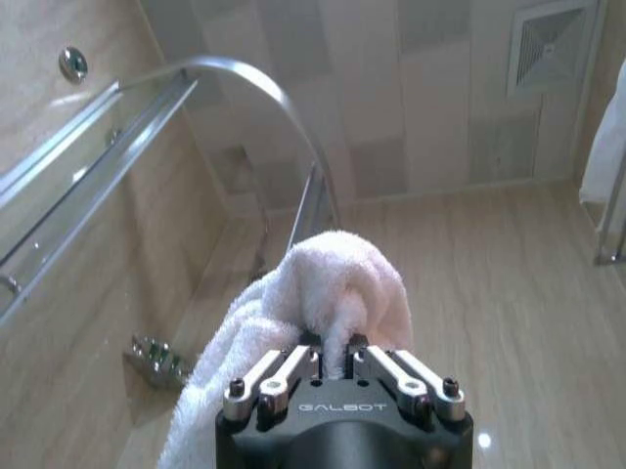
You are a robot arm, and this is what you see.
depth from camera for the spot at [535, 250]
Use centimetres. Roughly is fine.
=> 135
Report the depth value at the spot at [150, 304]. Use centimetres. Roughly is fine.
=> 147
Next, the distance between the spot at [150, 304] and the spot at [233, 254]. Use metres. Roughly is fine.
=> 0.51
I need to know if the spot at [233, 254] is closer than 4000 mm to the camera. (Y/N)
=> Y
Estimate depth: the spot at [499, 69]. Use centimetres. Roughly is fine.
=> 136
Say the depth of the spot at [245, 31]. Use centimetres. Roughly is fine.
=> 148
